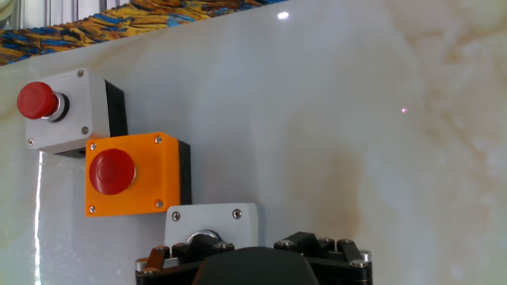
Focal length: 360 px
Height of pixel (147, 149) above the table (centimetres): 6.5
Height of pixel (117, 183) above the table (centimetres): 8.5
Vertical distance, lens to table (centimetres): 36.2
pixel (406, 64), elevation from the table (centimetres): 0.0
